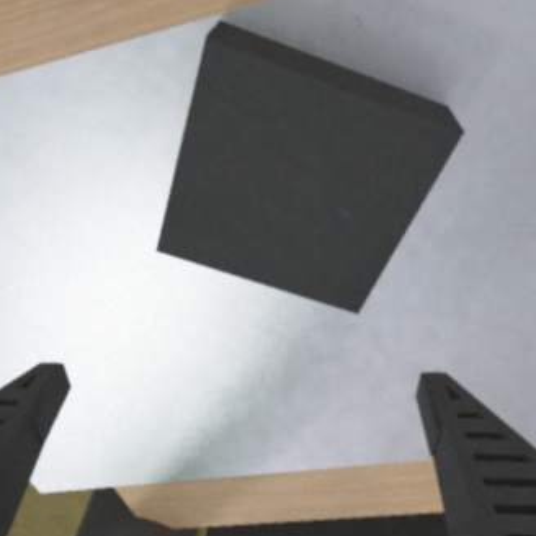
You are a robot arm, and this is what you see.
[request] What left-right shift would put the TCP in line with the box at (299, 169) in mm?
[reply] right: 13 mm
[request] depth of the box
I need it in mm.
[reply] around 165 mm
[request] Is the fingertip distance to pixel (80, 471) shorter than 200 mm? Reply YES or NO.
[reply] NO
